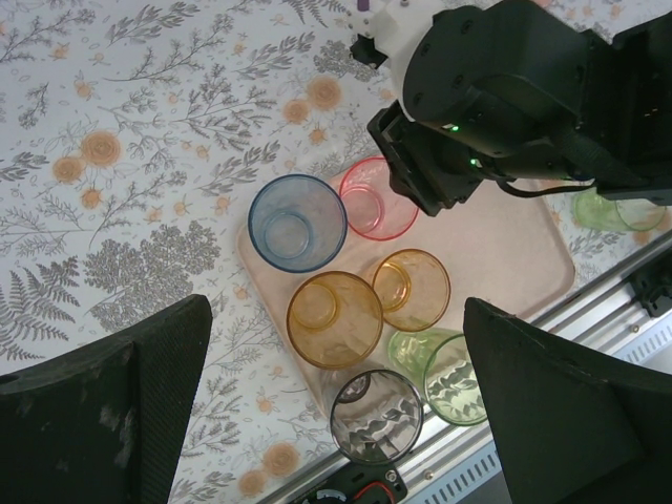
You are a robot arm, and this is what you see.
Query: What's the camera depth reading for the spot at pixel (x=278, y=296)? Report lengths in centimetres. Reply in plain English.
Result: Somewhere near 47.6 cm.
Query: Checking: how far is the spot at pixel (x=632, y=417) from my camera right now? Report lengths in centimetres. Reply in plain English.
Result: 6.4 cm from the camera.
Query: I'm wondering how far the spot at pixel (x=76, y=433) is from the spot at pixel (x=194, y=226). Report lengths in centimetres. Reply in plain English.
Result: Straight line: 41.2 cm.
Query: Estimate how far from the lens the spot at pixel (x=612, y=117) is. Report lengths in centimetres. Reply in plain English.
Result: 19.8 cm.
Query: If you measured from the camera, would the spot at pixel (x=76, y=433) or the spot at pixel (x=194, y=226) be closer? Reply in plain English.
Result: I'd say the spot at pixel (x=76, y=433).
